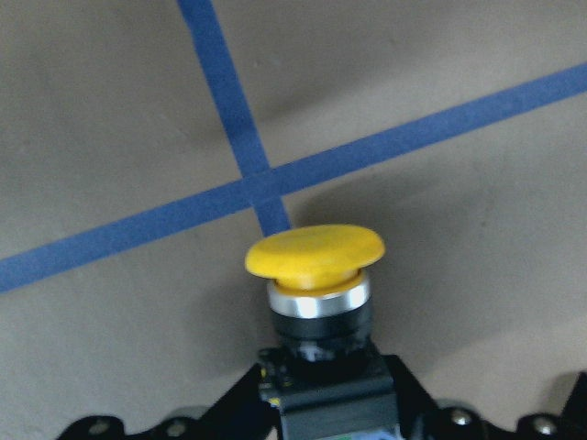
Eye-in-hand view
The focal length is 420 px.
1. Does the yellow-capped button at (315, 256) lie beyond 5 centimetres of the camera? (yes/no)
Yes
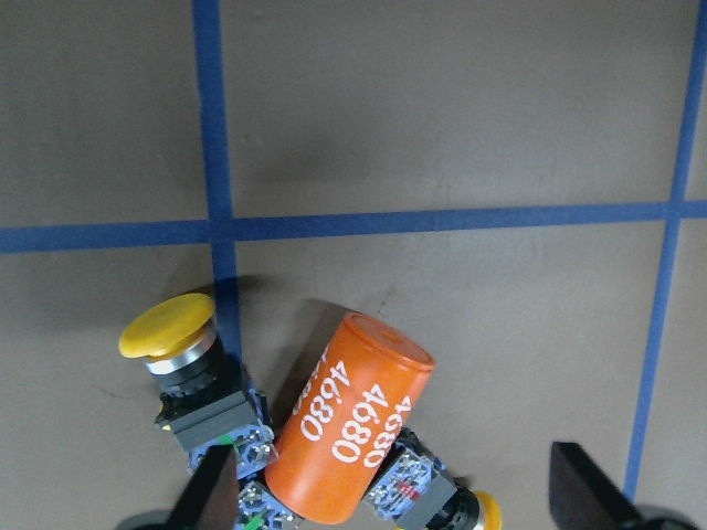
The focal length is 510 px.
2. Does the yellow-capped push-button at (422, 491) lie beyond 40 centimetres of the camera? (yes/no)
No
